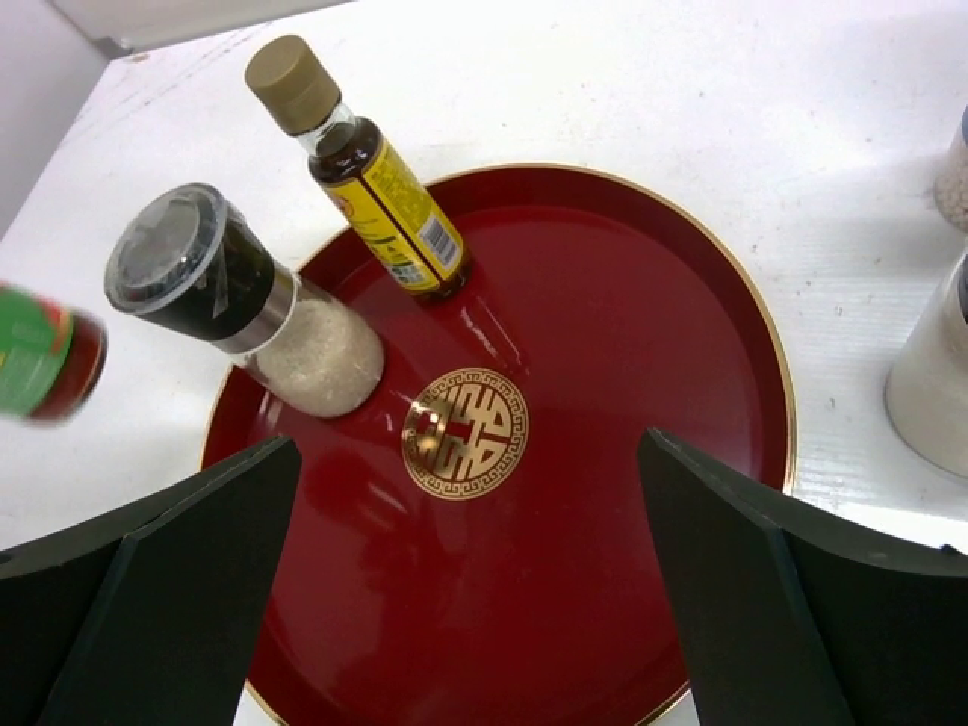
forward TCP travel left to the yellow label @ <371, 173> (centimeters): 15.4
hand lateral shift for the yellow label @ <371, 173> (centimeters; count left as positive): 4.5
